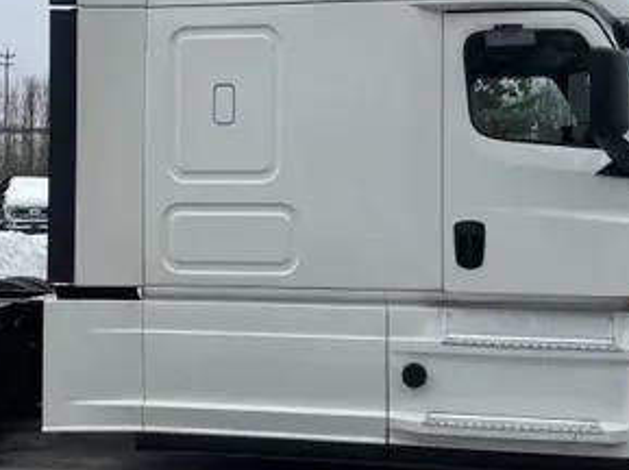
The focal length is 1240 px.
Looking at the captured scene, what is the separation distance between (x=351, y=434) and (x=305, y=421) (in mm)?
259

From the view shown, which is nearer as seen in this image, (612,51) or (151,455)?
(612,51)

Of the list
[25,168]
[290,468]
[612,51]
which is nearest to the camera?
[612,51]

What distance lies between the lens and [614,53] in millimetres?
6293

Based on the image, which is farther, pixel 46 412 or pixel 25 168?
pixel 25 168

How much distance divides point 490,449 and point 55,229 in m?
2.69

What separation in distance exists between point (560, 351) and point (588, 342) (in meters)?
0.15

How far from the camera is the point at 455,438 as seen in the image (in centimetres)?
670

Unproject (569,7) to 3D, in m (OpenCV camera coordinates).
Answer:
(1.35, -1.21, 6.57)

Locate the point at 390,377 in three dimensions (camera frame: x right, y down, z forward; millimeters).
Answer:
(408, 763, 6729)

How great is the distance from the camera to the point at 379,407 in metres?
6.74

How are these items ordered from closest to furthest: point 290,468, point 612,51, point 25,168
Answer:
1. point 612,51
2. point 290,468
3. point 25,168

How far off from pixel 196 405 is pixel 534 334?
188 cm

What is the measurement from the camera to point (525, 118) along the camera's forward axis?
6.66 metres

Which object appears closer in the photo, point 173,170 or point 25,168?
point 173,170

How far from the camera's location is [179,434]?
697cm

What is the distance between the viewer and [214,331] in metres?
6.86

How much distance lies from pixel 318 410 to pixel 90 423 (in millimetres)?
1298

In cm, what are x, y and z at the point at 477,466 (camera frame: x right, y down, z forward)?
(89, 126, 684)

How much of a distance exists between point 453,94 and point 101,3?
6.69 ft

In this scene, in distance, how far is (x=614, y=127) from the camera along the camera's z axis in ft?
20.8

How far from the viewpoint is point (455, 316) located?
6733 mm

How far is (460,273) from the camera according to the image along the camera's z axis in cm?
667
